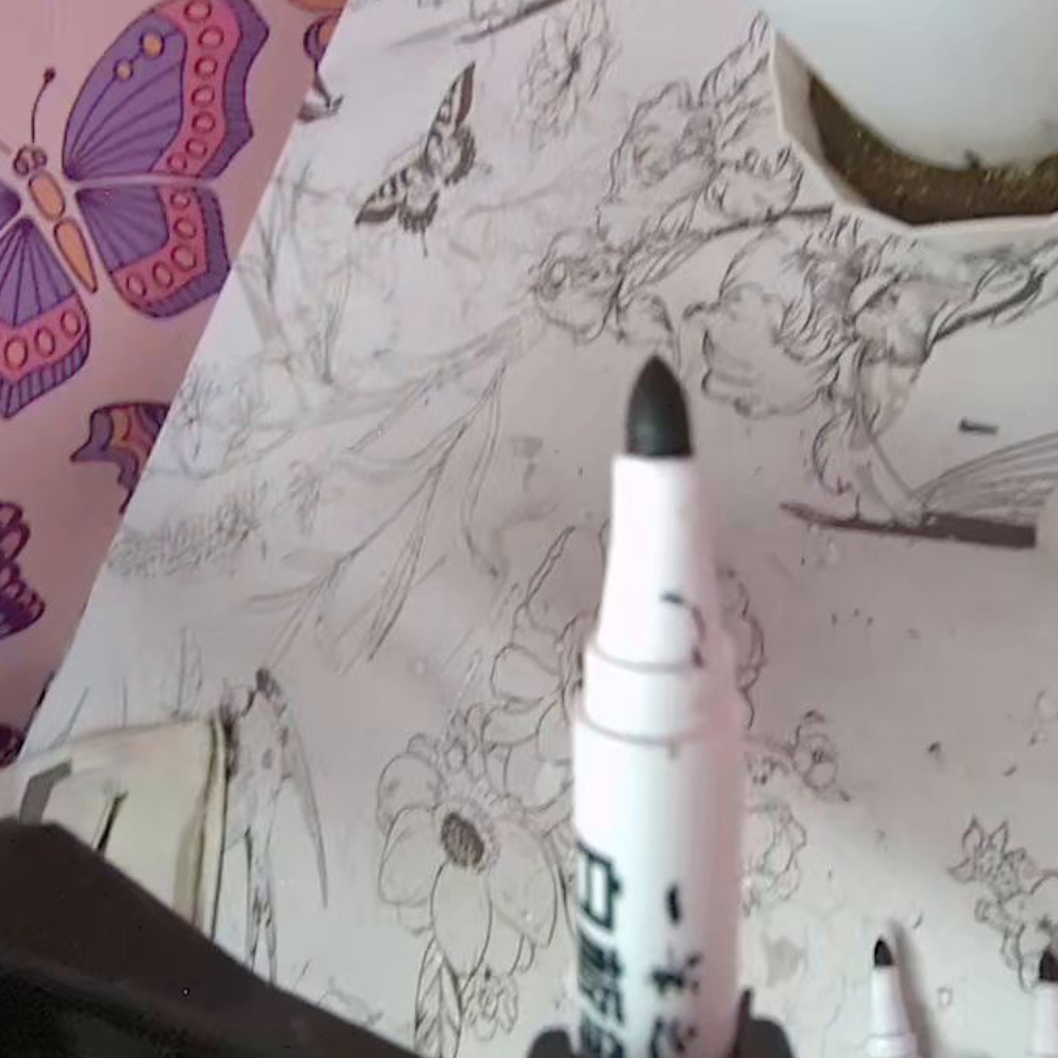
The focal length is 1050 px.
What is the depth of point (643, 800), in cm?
7.7
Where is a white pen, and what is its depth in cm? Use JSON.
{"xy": [661, 758], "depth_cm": 7.7}
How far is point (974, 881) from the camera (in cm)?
25.7
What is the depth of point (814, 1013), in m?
0.273
